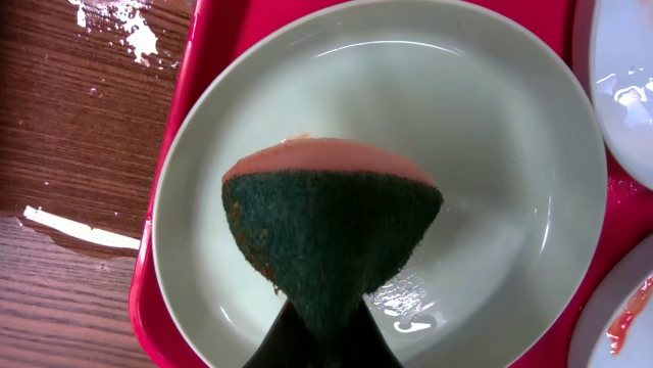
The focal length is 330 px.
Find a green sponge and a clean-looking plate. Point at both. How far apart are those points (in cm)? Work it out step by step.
Green sponge: pixel (330, 226), depth ≈ 6.8 cm
Clean-looking plate: pixel (420, 78), depth ≈ 13.3 cm
Difference in the image plane ≈ 6.3 cm
Depth difference = 13.3 − 6.8 = 6.5 cm
Total distance = √(difference in the image plane² + depth difference²) = √(6.3² + 6.5²) = 9.1 cm
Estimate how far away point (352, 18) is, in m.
0.118
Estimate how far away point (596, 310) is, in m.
0.175
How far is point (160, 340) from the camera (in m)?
0.150
